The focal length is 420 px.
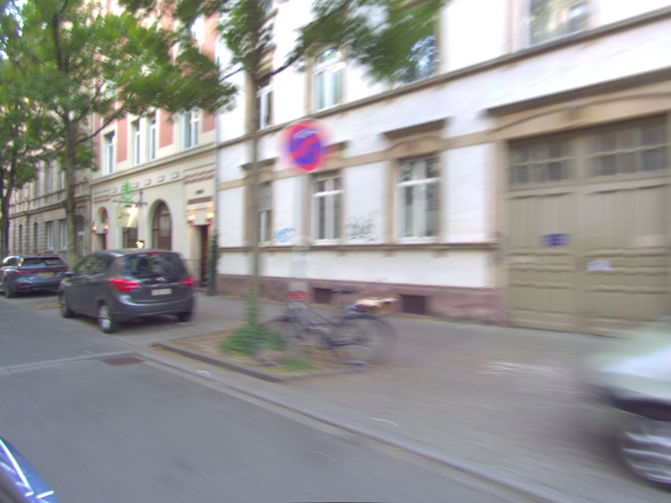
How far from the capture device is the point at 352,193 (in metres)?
10.1

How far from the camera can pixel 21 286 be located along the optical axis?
1381 cm

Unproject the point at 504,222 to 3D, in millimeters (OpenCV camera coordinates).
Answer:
(3192, -536, 7843)

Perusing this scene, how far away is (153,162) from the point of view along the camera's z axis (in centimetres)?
1675

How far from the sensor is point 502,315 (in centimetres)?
770

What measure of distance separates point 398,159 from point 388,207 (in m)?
1.07

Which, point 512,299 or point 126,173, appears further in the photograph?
point 126,173

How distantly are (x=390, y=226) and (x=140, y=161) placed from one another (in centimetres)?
1316

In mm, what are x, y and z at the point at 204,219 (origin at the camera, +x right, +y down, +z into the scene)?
(-4514, -1059, 14515)

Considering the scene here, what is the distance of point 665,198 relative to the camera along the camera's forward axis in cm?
625

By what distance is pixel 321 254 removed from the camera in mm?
10733

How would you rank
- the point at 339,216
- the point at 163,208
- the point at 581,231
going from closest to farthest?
the point at 581,231 → the point at 339,216 → the point at 163,208

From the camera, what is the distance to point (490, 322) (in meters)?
7.73

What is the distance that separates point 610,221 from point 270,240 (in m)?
8.26

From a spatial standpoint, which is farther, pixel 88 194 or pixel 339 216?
pixel 88 194

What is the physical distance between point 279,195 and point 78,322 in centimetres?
568

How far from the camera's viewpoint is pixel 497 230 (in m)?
7.72

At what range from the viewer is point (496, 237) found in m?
7.72

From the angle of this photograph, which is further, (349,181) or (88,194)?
(88,194)

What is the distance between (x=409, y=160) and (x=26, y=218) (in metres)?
31.1

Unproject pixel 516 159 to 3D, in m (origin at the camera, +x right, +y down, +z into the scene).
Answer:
(3.41, -1.68, 7.80)

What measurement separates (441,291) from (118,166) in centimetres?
1711

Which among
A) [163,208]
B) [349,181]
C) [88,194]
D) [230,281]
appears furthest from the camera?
[88,194]
